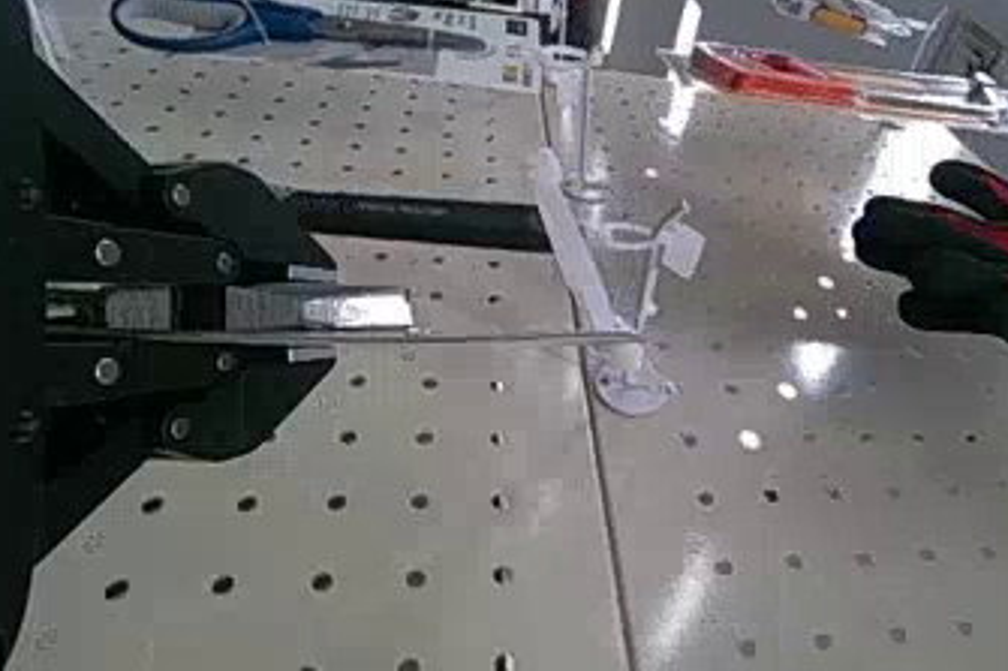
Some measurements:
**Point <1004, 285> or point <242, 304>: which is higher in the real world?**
point <242, 304>

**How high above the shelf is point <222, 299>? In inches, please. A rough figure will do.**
5 inches

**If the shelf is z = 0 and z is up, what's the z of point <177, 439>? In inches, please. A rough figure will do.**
5 inches

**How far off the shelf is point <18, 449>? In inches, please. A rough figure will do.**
6 inches

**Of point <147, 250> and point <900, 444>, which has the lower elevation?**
point <900, 444>

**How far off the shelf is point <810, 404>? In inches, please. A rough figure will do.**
0 inches

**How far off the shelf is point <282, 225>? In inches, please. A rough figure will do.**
5 inches

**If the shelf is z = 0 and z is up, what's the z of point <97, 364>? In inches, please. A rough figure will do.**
6 inches

